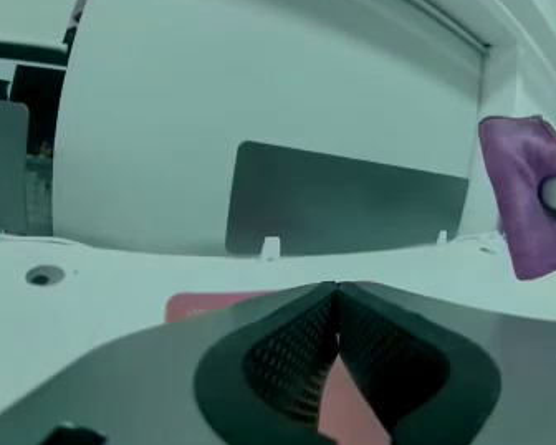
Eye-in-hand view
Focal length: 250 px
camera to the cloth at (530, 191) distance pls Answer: about 12.9 centimeters
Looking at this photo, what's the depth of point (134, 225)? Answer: about 71.9 centimeters
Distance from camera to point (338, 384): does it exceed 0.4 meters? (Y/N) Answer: N
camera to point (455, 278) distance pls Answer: about 53.3 centimeters
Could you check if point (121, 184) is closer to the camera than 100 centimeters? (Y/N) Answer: Y
